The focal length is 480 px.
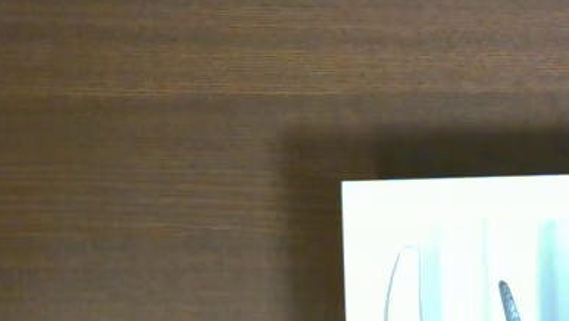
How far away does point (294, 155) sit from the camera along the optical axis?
360 millimetres

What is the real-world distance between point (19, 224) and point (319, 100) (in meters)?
0.245

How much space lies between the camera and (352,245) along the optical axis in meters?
0.309

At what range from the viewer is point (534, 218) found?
14.47 inches

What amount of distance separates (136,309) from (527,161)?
1.016 ft

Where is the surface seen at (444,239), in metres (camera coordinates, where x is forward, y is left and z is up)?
(0.358, -0.115, -0.058)

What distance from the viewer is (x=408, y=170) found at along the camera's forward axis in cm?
36.5

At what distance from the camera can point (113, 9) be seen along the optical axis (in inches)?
14.25

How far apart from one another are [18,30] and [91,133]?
0.326 feet

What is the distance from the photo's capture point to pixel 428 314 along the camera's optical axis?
1.160ft

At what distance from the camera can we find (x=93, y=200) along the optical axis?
34.6cm

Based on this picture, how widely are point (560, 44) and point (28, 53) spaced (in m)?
0.400

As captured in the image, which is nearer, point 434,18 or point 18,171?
point 18,171

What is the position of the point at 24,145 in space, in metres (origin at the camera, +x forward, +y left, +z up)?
(0.346, 0.199, 0.012)

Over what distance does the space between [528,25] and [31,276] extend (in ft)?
1.366

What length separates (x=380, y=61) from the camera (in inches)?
14.66

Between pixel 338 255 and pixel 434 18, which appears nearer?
pixel 338 255

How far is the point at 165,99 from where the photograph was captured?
1.174ft

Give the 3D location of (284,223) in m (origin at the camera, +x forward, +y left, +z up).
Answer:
(0.355, 0.001, -0.047)

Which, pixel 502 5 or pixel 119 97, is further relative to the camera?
pixel 502 5

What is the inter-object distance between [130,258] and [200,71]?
0.493 ft
